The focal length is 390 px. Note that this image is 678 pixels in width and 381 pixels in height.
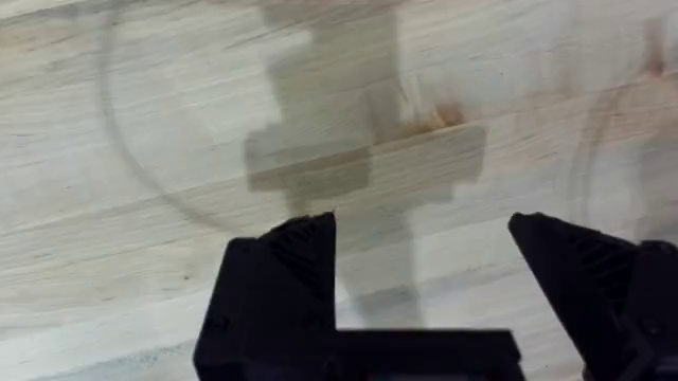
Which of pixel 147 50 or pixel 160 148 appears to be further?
pixel 160 148

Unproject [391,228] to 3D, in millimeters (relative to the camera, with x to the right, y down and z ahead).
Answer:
(48, 29, 331)

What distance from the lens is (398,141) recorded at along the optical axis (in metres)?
0.303

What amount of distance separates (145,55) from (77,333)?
24.6 cm

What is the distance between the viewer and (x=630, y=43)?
29.6 centimetres

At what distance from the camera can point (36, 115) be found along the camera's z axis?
10.50 inches

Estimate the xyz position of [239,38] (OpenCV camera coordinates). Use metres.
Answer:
(-0.066, -0.106, 0.264)

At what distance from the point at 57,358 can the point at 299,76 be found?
0.324 metres

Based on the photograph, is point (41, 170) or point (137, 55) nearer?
point (137, 55)

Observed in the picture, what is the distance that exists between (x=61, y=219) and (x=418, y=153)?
0.924 feet

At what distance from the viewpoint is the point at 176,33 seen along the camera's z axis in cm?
25.8

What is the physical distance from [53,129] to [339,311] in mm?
268

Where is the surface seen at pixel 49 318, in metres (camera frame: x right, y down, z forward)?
(-0.242, 0.104, 0.325)

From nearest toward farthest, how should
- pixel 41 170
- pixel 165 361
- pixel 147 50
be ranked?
1. pixel 147 50
2. pixel 41 170
3. pixel 165 361

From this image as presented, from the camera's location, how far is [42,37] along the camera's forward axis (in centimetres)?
25.0

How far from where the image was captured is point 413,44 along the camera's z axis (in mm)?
278

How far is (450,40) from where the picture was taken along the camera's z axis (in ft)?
0.919

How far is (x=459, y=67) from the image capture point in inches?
11.33

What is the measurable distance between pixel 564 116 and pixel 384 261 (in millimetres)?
190

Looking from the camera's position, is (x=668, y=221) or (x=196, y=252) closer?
(x=196, y=252)

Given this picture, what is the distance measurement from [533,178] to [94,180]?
13.81 inches

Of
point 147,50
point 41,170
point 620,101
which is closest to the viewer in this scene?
point 147,50

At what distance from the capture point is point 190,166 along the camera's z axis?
29.2 cm
